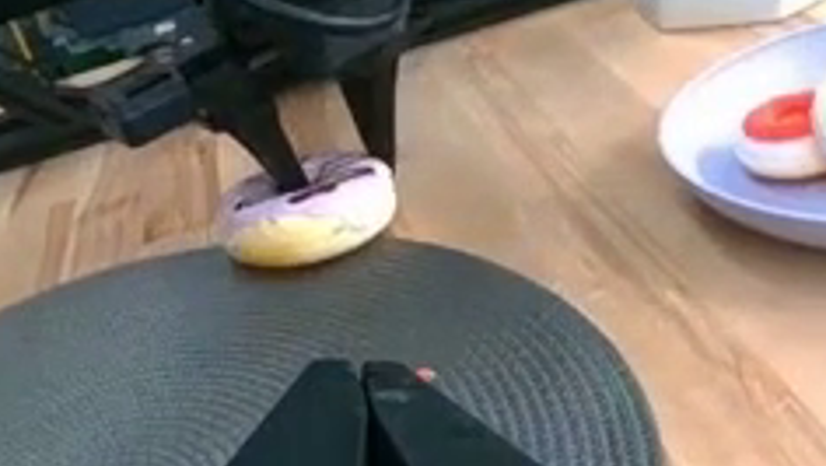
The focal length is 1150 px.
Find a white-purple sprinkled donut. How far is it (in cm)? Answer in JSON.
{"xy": [285, 229], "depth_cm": 49.1}
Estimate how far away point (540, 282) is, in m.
0.44
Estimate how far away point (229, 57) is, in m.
0.48
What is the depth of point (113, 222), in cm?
62.8
